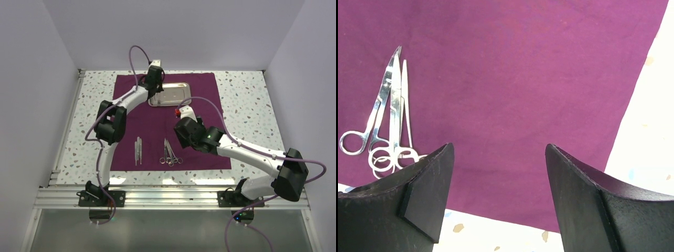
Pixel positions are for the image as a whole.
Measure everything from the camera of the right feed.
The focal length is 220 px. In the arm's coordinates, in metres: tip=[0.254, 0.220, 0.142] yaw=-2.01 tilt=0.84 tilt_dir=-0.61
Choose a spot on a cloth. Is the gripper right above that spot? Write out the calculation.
Cloth: pixel (513, 70)
Going straight down, the gripper lands at: (481, 132)
Offset right in the picture: about 0.041 m
Offset up in the picture: about 0.078 m
Picture right, in the arm's axes = (cos(yaw), sin(yaw)) = (cos(-2.01), sin(-2.01)) = (-0.425, -0.905)
Picture up, in the arm's axes = (-sin(yaw), cos(yaw)) = (0.905, -0.425)
Move = offset right * picture right + offset up * picture up = 0.041 * (-0.425, -0.905) + 0.078 * (0.905, -0.425) = (0.053, -0.070) m
New position = tip + move = (0.254, 0.220) + (0.053, -0.070) = (0.307, 0.150) m
Distance to move = sqrt(0.053^2 + (-0.070)^2) = 0.088 m
Lined up (within 0.02 m)? 0.088 >= 0.02, so no
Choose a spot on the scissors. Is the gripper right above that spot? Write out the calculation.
Scissors: pixel (395, 106)
Going straight down, the gripper lands at: (481, 132)
Offset right in the picture: about -0.099 m
Offset up in the picture: about 0.032 m
Picture right, in the arm's axes = (cos(yaw), sin(yaw)) = (cos(-2.01), sin(-2.01)) = (-0.425, -0.905)
Picture up, in the arm's axes = (-sin(yaw), cos(yaw)) = (0.905, -0.425)
Move = offset right * picture right + offset up * picture up = -0.099 * (-0.425, -0.905) + 0.032 * (0.905, -0.425) = (0.071, 0.076) m
New position = tip + move = (0.254, 0.220) + (0.071, 0.076) = (0.325, 0.296) m
Distance to move = sqrt(0.071^2 + 0.076^2) = 0.104 m
Lined up (within 0.02 m)? 0.104 >= 0.02, so no
